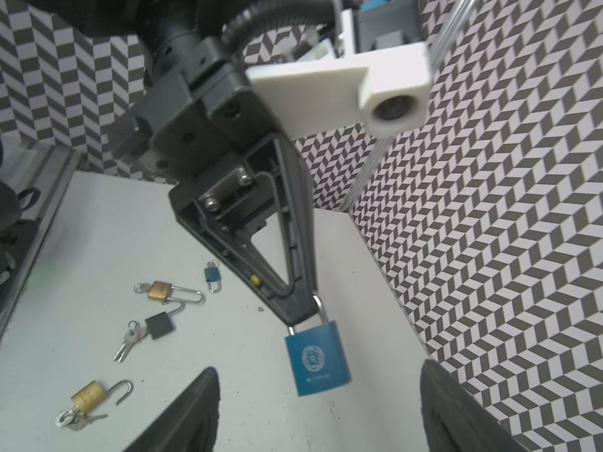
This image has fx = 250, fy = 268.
Between the spot at pixel (68,307) and the spot at pixel (336,33), the nearer to the camera turns out to be the spot at pixel (336,33).
Judging by eye, the spot at pixel (127,138) is 113 millimetres from the camera.
In the comparison between the spot at pixel (419,19) and the spot at pixel (550,298), the closer to the camera is the spot at pixel (419,19).
The distance from the camera to the spot at pixel (371,40) comes out to 122 millimetres.
Measured in 3D, the distance from the spot at pixel (351,63) to the spot at pixel (371,40) is 18 millimetres.
